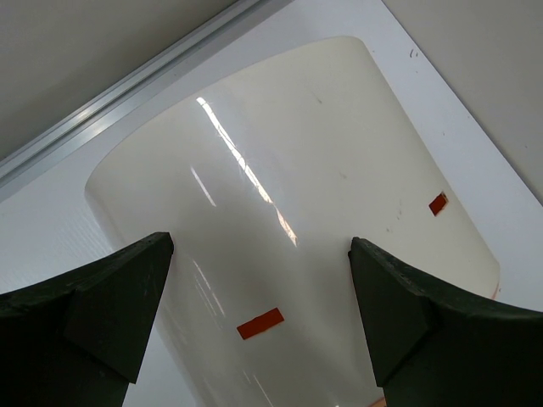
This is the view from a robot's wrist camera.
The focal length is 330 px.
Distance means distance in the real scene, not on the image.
Input: Point (167, 217) and point (456, 130): distance? Roughly is fine. Answer in a sentence.
Output: The distance of point (167, 217) from point (456, 130) is about 47 centimetres.
Input: Range to point (212, 216)? Roughly is fine. Answer in a sentence.
Output: The estimated depth of point (212, 216) from the camera is 14 centimetres.
Input: Point (273, 129) to point (254, 347), how far? Roughly is fine. Answer in a sentence.
Output: The straight-line distance between point (273, 129) and point (254, 347) is 10 centimetres.
